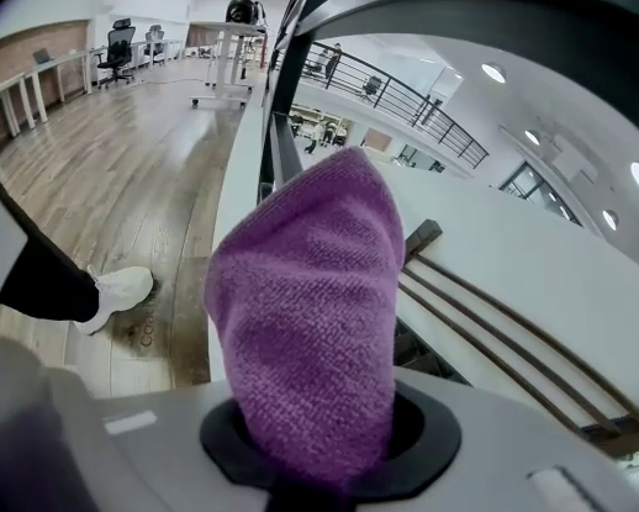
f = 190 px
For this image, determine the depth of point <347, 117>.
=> ~3.68 m.
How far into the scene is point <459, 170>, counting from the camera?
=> ~5.13 m.
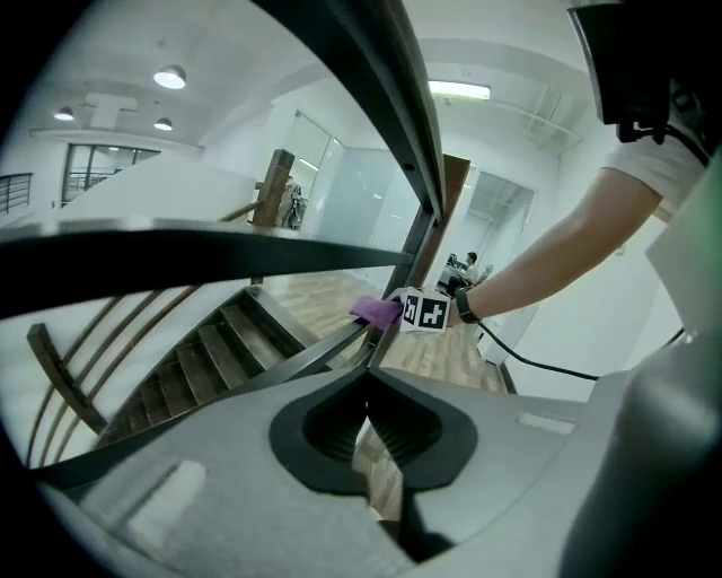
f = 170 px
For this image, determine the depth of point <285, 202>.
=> ~3.84 m.
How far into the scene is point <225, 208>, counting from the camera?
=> ~1.04 m.
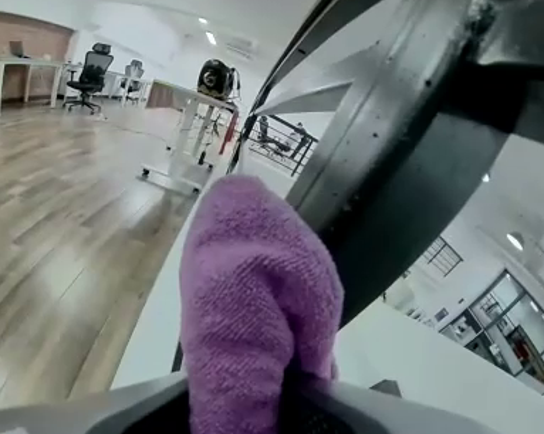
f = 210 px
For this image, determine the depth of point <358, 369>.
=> ~1.37 m.
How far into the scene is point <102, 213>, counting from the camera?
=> ~1.00 m.
